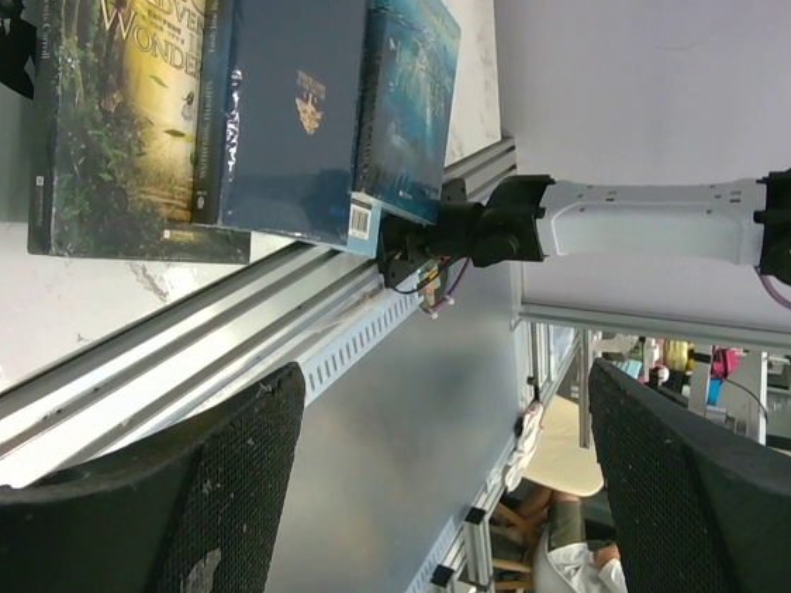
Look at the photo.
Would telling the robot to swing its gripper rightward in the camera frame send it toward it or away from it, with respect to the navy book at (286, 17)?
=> away from it
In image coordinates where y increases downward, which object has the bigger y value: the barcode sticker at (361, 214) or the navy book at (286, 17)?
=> the barcode sticker
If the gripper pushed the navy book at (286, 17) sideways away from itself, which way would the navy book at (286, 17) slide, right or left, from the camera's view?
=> left
